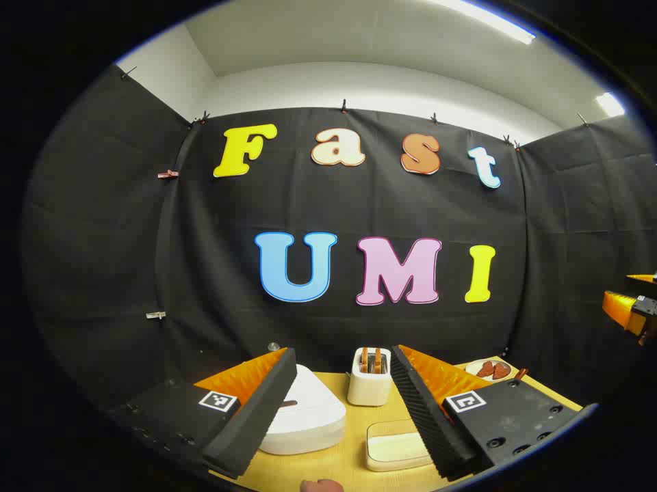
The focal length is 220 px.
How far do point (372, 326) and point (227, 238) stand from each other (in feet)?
2.380

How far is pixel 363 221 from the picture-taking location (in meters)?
0.845

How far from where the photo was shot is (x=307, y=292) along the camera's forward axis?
0.829 m

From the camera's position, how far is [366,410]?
479 millimetres

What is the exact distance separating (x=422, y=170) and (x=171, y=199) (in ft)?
3.914

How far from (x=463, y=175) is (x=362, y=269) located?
0.701 m

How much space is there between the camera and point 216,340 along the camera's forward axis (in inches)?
32.31

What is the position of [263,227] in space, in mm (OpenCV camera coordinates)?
(-266, -87, 858)

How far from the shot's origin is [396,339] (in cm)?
78.8

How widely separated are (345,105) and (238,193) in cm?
72.3

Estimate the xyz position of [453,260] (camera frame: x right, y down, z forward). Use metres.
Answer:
(0.522, 0.065, 0.809)

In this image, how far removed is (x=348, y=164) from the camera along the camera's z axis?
2.835ft

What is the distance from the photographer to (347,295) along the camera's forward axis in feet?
2.693

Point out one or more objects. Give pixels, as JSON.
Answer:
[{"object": "wooden table", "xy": [312, 471]}]

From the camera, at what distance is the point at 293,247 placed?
0.846m

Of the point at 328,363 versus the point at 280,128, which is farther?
the point at 280,128
